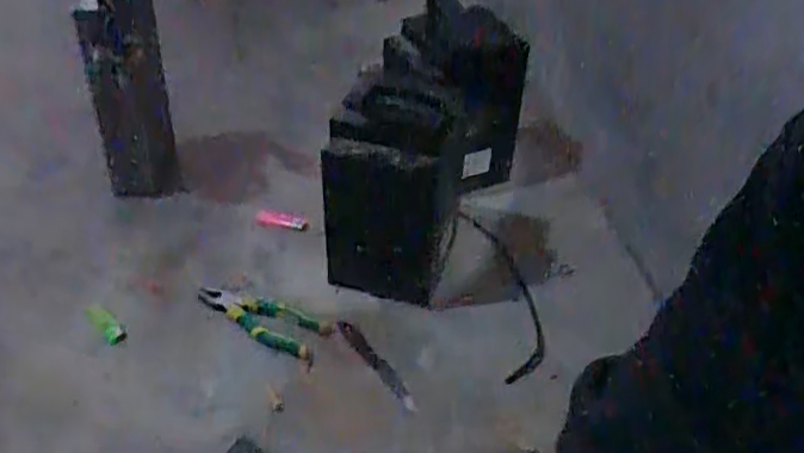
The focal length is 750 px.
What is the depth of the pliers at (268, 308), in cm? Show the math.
Edge pixels: (208, 287), (322, 335)
Actual size parallel to the image plane ≈ 18.0 cm
Apparent size = √((322 − 208)² + (335 − 287)²) = 124 px
Distance = focal length × actual size / apparent size = 750 × 18.0 / 124 = 108.9 cm
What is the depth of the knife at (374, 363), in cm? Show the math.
Edge pixels: (339, 320), (416, 408)
Actual size parallel to the image plane ≈ 15.6 cm
Apparent size = √((416 − 339)² + (408 − 320)²) = 117 px
Distance = focal length × actual size / apparent size = 750 × 15.6 / 117 = 100.0 cm
